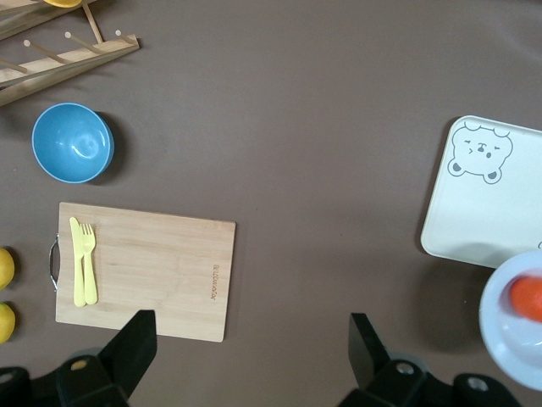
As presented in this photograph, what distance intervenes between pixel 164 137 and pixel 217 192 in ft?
0.45

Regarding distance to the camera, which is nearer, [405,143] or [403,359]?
[403,359]

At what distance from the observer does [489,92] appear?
0.59m

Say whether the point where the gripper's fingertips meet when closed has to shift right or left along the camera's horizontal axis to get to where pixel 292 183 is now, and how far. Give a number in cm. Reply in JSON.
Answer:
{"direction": "right", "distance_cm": 4.6}

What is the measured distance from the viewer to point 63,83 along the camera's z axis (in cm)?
59.1

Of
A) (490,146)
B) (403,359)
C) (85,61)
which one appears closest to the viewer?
(403,359)

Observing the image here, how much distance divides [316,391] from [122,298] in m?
0.43

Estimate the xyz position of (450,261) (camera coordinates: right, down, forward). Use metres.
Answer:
(0.344, 0.105, 0.632)

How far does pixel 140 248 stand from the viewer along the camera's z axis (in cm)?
61.7

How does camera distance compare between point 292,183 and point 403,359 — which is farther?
point 292,183

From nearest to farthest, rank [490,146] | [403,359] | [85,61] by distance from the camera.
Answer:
[403,359]
[85,61]
[490,146]

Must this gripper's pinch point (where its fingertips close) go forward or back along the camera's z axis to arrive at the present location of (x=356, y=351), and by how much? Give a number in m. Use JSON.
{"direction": "back", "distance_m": 0.027}

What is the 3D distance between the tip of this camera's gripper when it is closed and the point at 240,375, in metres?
0.57

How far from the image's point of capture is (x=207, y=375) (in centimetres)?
66.1

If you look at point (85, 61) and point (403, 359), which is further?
point (85, 61)

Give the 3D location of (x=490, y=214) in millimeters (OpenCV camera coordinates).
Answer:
(410, 15, 615)

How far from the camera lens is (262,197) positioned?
61.7 cm

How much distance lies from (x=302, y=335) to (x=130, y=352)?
572mm

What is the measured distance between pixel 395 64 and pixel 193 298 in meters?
0.57

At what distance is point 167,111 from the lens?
597 mm

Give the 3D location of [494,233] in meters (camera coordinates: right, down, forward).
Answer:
(0.419, 0.050, 0.619)

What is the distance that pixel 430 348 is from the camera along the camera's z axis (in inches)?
25.72

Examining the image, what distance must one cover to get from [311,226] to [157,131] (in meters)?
0.34

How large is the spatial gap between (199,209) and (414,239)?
0.41 meters

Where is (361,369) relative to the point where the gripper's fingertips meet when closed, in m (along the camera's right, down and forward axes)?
(0.045, 0.002, -0.035)

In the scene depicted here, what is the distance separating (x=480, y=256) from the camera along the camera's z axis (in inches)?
24.58

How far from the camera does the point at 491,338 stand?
569 mm
